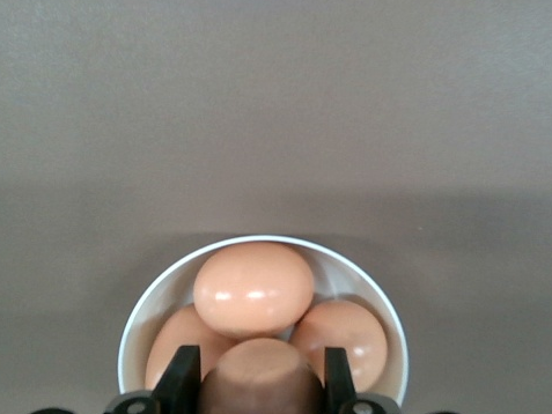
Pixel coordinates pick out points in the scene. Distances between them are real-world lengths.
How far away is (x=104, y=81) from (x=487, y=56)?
177 mm

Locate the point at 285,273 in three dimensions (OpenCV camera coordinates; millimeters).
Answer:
(4, 27, 180)

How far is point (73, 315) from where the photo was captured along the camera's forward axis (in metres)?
0.224

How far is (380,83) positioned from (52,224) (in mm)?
168

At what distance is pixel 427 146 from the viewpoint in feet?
0.695

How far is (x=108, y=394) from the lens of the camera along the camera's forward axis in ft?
0.761

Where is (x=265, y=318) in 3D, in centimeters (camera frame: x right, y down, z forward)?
(-0.4, 4.4, 17.7)

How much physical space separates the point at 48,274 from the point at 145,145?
80 millimetres

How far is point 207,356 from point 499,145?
0.166 m

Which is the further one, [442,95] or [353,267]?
[442,95]

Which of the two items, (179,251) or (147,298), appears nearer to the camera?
(147,298)

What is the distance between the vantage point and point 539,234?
0.221 metres

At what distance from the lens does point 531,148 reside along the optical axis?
0.213 metres

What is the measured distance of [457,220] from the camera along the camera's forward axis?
0.219m

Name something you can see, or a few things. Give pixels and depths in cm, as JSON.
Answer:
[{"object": "brown egg", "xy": [259, 404], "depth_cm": 13.7}, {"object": "white bowl", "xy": [141, 329], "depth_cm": 19.1}]

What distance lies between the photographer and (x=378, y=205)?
0.216 meters

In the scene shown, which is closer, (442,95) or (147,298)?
(147,298)

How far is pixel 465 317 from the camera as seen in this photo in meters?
0.228
